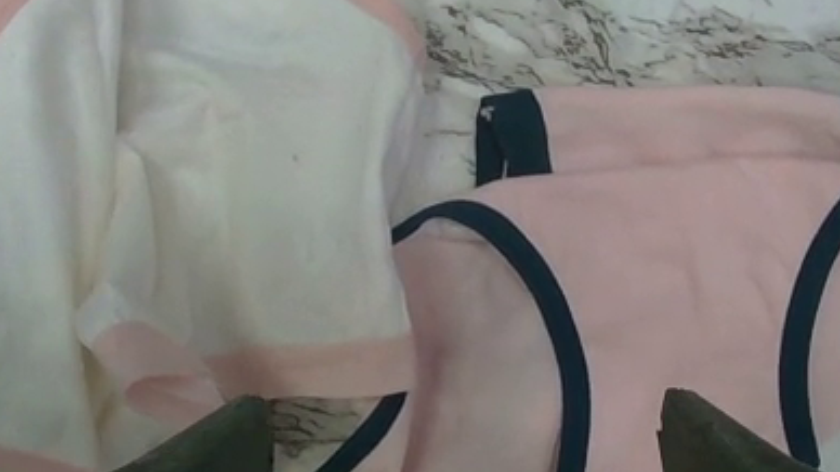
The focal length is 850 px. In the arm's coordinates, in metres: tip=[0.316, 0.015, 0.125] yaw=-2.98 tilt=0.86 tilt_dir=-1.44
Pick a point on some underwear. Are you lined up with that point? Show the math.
Underwear: pixel (141, 176)
Spot straight below the gripper: (463, 361)
Error right in the picture ≈ -0.095 m
Error up in the picture ≈ 0.056 m
Picture right, in the arm's axes = (cos(yaw), sin(yaw)) = (cos(-2.98), sin(-2.98)) = (-0.987, -0.161)
Picture up, in the arm's axes = (-sin(yaw), cos(yaw)) = (0.161, -0.987)
Move = error right · picture right + error up · picture up = -0.095 · (-0.987, -0.161) + 0.056 · (0.161, -0.987) = (0.103, -0.040) m
Goal = tip + move = (0.316, 0.015) + (0.103, -0.040) = (0.419, -0.025) m
Length of the move = √(0.103² + (-0.040)²) = 0.110 m
Lined up (within 0.02 m)? 0.110 ≥ 0.02, so no
